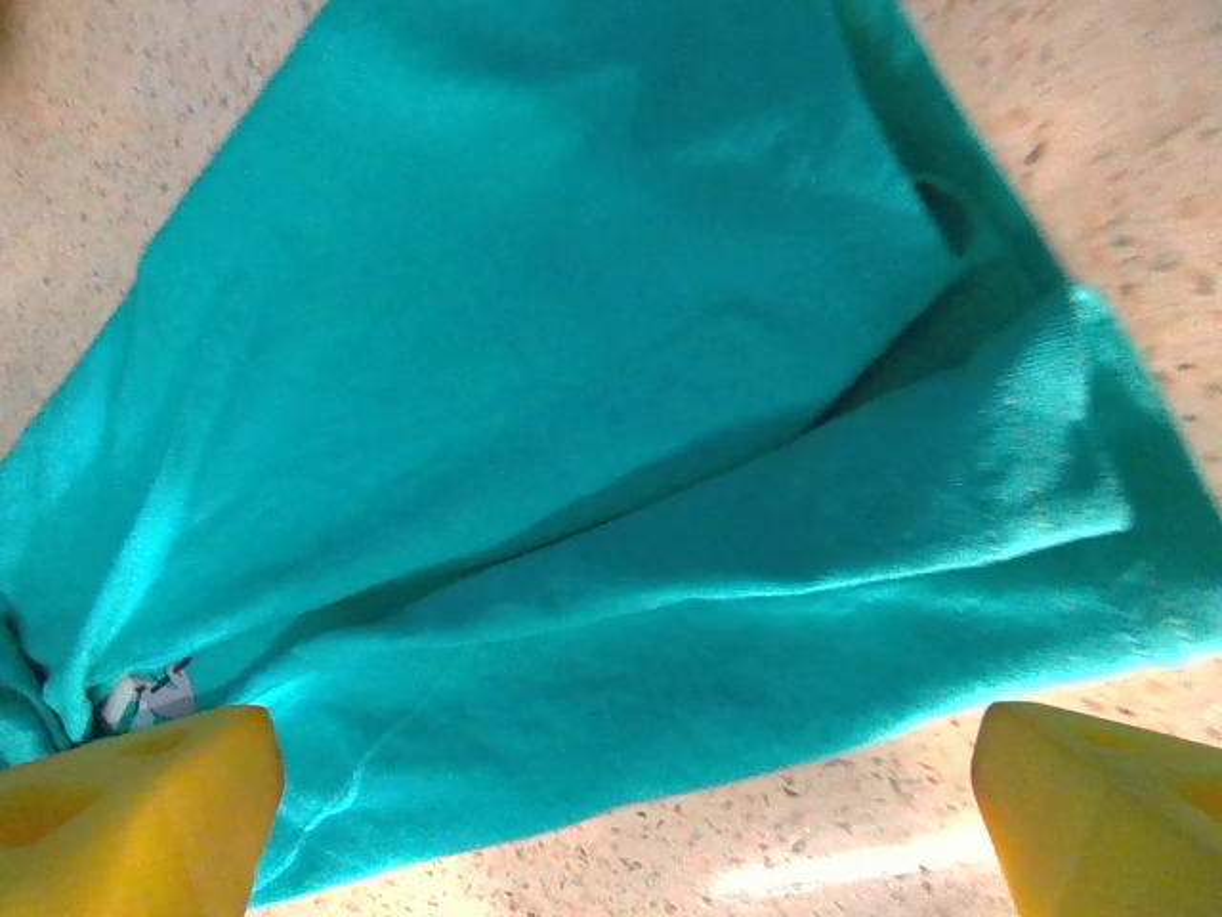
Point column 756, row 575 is 0.9 inches above the floor.
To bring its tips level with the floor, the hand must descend 2.7 inches.
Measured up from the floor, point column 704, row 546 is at 0.8 inches.
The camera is 5.6 inches above the floor.
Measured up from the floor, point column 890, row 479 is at 0.7 inches.
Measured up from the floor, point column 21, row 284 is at 0.0 inches.
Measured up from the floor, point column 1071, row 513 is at 0.7 inches.
